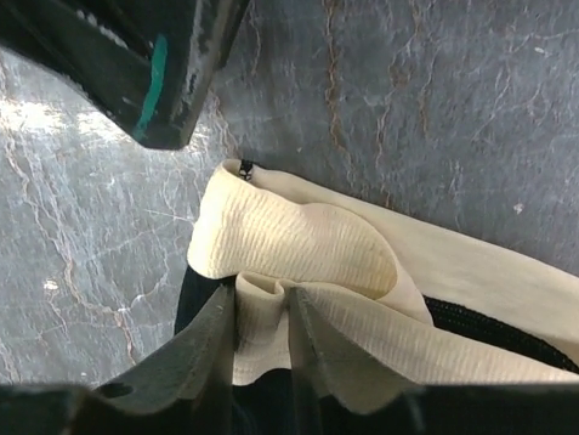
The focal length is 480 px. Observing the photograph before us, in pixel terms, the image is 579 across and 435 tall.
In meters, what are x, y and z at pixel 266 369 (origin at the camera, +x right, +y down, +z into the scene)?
(-0.007, 0.049, 0.151)

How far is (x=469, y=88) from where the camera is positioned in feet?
0.432

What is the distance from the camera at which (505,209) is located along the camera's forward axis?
0.475 feet

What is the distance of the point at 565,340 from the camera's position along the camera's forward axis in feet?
0.488

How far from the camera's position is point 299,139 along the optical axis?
136mm

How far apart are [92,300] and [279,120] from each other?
0.282 feet

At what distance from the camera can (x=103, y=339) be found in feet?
0.527

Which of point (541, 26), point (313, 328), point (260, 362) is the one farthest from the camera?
point (260, 362)

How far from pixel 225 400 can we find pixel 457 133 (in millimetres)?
95

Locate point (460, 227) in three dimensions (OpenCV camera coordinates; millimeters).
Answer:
(52, 3, 147)

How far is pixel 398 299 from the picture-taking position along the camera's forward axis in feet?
0.459

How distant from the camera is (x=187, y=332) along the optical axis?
103 mm

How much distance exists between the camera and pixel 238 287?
137 mm

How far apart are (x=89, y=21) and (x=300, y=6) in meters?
0.064

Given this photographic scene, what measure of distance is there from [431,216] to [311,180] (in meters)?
0.038

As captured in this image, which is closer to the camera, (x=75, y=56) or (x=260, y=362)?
(x=75, y=56)

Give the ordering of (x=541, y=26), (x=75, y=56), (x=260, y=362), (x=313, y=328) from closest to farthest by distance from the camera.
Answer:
(x=75, y=56)
(x=313, y=328)
(x=541, y=26)
(x=260, y=362)

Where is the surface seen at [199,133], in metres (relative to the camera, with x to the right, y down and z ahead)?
(-0.026, -0.024, 0.135)

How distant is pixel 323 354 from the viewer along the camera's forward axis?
0.090m

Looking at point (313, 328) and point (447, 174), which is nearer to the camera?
point (313, 328)

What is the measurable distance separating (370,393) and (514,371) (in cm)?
8.3

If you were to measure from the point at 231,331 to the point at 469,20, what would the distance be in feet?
0.334

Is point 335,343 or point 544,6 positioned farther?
point 544,6
